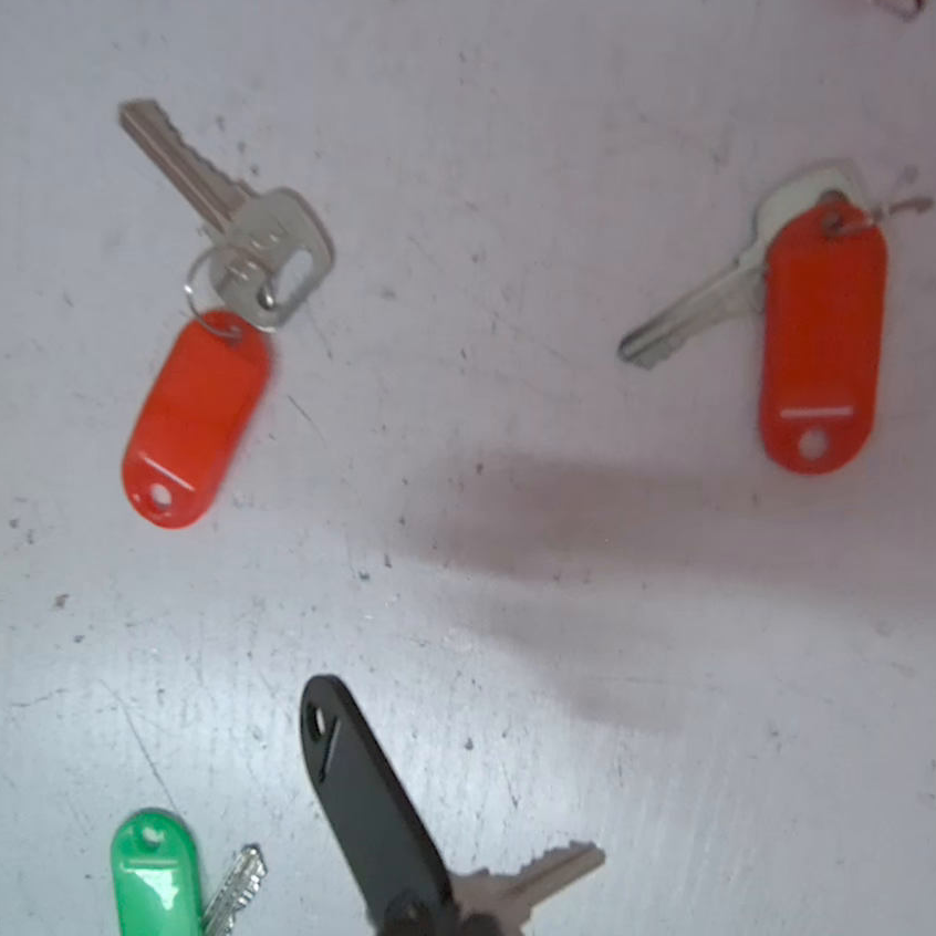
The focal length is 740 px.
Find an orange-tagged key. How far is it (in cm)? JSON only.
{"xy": [206, 392], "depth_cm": 16.5}
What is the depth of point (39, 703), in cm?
18.8
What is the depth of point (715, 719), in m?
0.171
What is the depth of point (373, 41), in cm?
15.3
